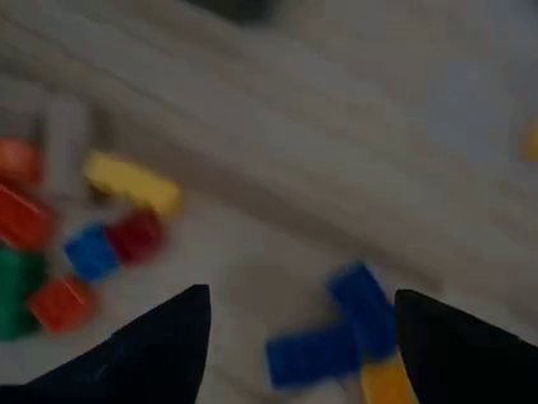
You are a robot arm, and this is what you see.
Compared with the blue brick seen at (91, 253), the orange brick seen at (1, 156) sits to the left in the photo.
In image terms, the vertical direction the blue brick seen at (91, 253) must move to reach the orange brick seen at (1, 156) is up.
